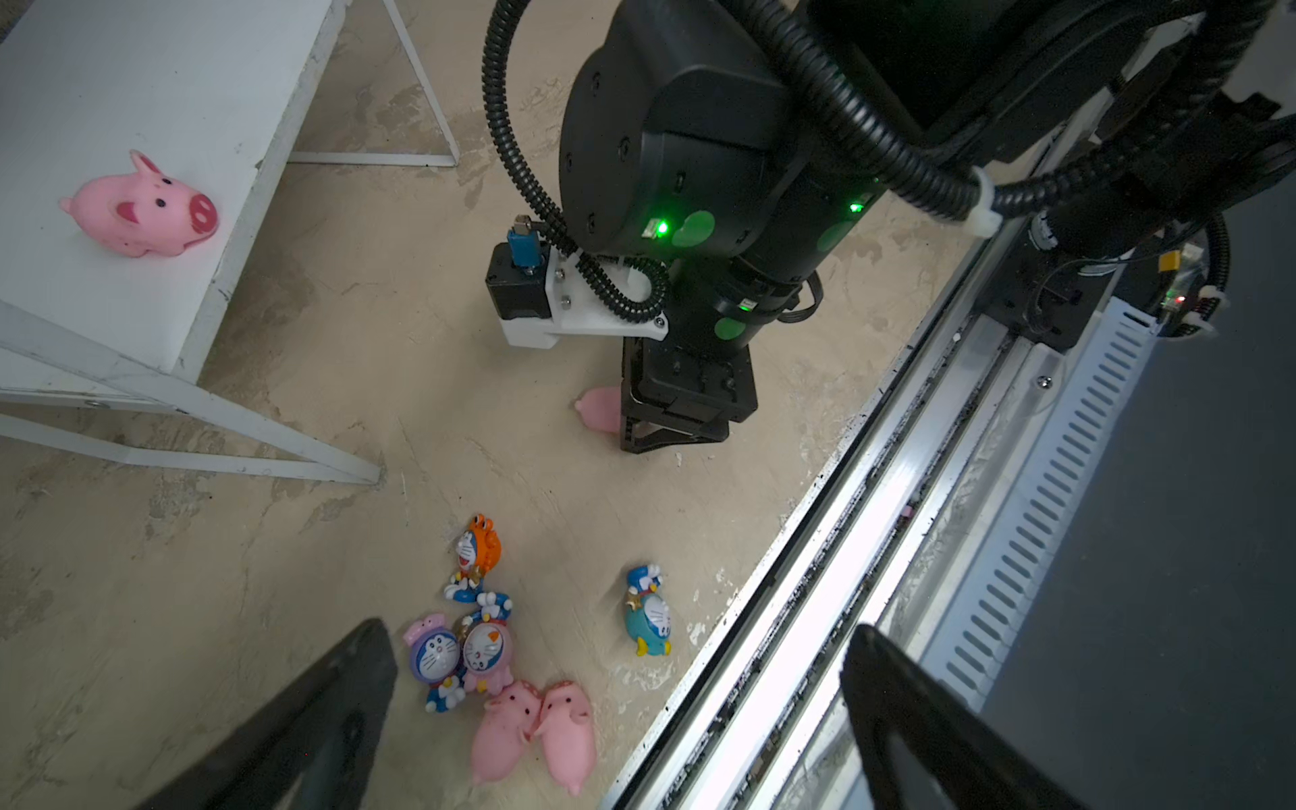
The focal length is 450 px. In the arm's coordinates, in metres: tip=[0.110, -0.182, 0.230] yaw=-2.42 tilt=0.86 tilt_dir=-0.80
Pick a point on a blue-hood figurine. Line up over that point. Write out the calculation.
Blue-hood figurine: at (649, 613)
Where the gripper would land: (637, 614)
Gap right in the image: about 0.007 m
Gap up in the image: about 0.000 m
Image right, in the arm's axes = (cos(yaw), sin(yaw)) = (cos(-2.42), sin(-2.42)) = (-0.751, -0.661)
Image up, in the arm's axes = (-sin(yaw), cos(yaw)) = (0.661, -0.751)
Move = gap right * image right + gap up * image up = 0.007 * (-0.751, -0.661) + 0.000 * (0.661, -0.751) = (-0.005, -0.005) m
Target = tip + move = (0.110, -0.182) + (-0.005, -0.005) = (0.105, -0.187) m
Length of the move = sqrt((-0.005)^2 + (-0.005)^2) = 0.007 m
Lined up already (within 0.02 m)? 0.007 < 0.02, so yes
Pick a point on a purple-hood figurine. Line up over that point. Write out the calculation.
Purple-hood figurine: at (434, 652)
Where the gripper would land: (637, 614)
Gap right in the image: about -0.122 m
Gap up in the image: about -0.018 m
Image right, in the arm's axes = (cos(yaw), sin(yaw)) = (cos(-2.42), sin(-2.42)) = (-0.751, -0.661)
Image up, in the arm's axes = (-sin(yaw), cos(yaw)) = (0.661, -0.751)
Move = gap right * image right + gap up * image up = -0.122 * (-0.751, -0.661) + (-0.018) * (0.661, -0.751) = (0.080, 0.094) m
Target = tip + move = (0.110, -0.182) + (0.080, 0.094) = (0.190, -0.088) m
Length of the move = sqrt(0.080^2 + 0.094^2) = 0.123 m
Lined up already (within 0.02 m)? 0.123 >= 0.02, so no
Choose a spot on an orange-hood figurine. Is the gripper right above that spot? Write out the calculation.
Orange-hood figurine: at (476, 554)
Where the gripper would land: (637, 614)
Gap right in the image: about -0.102 m
Gap up in the image: about 0.034 m
Image right, in the arm's axes = (cos(yaw), sin(yaw)) = (cos(-2.42), sin(-2.42)) = (-0.751, -0.661)
Image up, in the arm's axes = (-sin(yaw), cos(yaw)) = (0.661, -0.751)
Move = gap right * image right + gap up * image up = -0.102 * (-0.751, -0.661) + 0.034 * (0.661, -0.751) = (0.099, 0.042) m
Target = tip + move = (0.110, -0.182) + (0.099, 0.042) = (0.209, -0.140) m
Length of the move = sqrt(0.099^2 + 0.042^2) = 0.108 m
Lined up (within 0.02 m)? 0.108 >= 0.02, so no
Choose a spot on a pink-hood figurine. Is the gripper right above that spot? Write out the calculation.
Pink-hood figurine: at (483, 649)
Where the gripper would land: (637, 614)
Gap right in the image: about -0.092 m
Gap up in the image: about -0.017 m
Image right, in the arm's axes = (cos(yaw), sin(yaw)) = (cos(-2.42), sin(-2.42)) = (-0.751, -0.661)
Image up, in the arm's axes = (-sin(yaw), cos(yaw)) = (0.661, -0.751)
Move = gap right * image right + gap up * image up = -0.092 * (-0.751, -0.661) + (-0.017) * (0.661, -0.751) = (0.058, 0.074) m
Target = tip + move = (0.110, -0.182) + (0.058, 0.074) = (0.168, -0.108) m
Length of the move = sqrt(0.058^2 + 0.074^2) = 0.094 m
Lined up (within 0.02 m)? 0.094 >= 0.02, so no
